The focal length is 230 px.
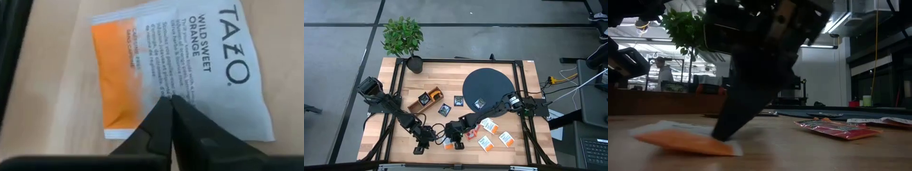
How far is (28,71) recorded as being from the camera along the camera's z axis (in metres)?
0.10

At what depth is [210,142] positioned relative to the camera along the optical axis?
6.6 centimetres

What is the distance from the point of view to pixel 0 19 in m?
0.10

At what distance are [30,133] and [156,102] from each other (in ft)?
0.18

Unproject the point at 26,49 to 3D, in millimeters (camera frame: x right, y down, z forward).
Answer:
(-56, -16, 99)

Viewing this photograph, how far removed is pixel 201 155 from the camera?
6.4cm

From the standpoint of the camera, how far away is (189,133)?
0.242ft

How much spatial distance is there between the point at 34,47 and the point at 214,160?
0.09 meters

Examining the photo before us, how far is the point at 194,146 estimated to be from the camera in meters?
0.07

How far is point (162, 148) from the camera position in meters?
0.06

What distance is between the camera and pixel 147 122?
0.256ft

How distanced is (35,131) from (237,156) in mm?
82

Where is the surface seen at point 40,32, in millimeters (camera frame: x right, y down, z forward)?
(-50, -24, 97)

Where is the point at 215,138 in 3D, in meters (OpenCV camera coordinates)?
(0.019, 0.016, 0.069)

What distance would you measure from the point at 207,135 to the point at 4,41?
99 millimetres

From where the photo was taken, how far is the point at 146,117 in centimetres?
8.2
